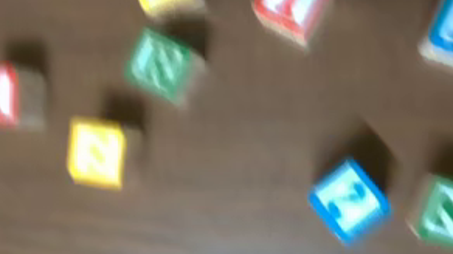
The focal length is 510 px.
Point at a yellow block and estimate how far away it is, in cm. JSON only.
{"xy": [96, 151], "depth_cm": 27.4}
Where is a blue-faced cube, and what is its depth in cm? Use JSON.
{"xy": [348, 200], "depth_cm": 24.8}
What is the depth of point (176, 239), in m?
0.301
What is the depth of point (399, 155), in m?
0.270
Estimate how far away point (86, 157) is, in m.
0.276
